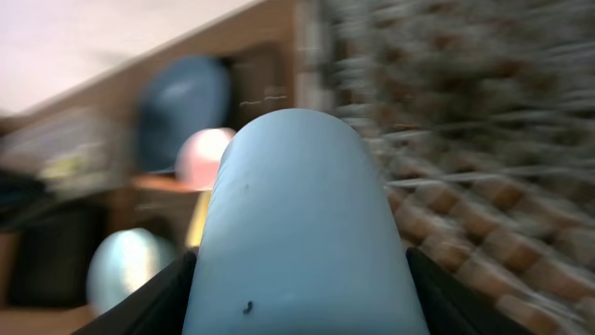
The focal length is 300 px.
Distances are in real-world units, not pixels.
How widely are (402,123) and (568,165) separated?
151 millimetres

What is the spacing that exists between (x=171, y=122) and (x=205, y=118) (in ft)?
0.26

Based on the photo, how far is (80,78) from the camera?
713 mm

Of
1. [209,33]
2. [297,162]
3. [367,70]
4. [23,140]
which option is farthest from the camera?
[23,140]

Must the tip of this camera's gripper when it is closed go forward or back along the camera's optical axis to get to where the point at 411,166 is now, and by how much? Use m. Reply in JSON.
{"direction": "forward", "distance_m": 0.230}

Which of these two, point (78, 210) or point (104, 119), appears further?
point (104, 119)

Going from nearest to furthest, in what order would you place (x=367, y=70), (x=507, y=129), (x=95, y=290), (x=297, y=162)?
(x=297, y=162)
(x=507, y=129)
(x=367, y=70)
(x=95, y=290)

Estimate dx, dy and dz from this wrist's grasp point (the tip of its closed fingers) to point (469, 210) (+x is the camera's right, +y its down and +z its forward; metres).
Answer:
(0.171, 0.009, 0.198)

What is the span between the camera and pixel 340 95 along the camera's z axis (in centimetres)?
38.7

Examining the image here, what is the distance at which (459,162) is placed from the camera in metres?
0.31

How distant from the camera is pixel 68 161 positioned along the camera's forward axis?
0.58m

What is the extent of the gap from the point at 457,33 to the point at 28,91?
951mm

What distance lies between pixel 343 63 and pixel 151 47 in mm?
446

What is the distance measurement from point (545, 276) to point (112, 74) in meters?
0.82

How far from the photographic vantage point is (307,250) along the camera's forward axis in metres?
0.07

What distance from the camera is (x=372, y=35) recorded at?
38.9 cm

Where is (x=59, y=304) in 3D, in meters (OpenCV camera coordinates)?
(-0.420, 0.247, 0.532)

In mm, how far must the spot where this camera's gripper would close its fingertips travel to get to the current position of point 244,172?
36

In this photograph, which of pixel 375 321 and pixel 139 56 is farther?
pixel 139 56

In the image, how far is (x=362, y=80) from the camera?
380 mm

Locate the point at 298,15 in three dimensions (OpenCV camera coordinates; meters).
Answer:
(0.007, -0.237, 0.473)

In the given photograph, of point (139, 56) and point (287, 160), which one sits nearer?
point (287, 160)

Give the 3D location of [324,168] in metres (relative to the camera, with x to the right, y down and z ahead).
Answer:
(0.009, 0.001, 0.091)

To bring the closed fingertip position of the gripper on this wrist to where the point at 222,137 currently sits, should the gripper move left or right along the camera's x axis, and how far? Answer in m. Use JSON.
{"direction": "left", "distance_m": 0.086}

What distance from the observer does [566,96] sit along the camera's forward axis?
0.28m

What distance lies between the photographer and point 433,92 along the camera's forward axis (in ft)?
1.11

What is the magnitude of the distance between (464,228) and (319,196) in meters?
0.27
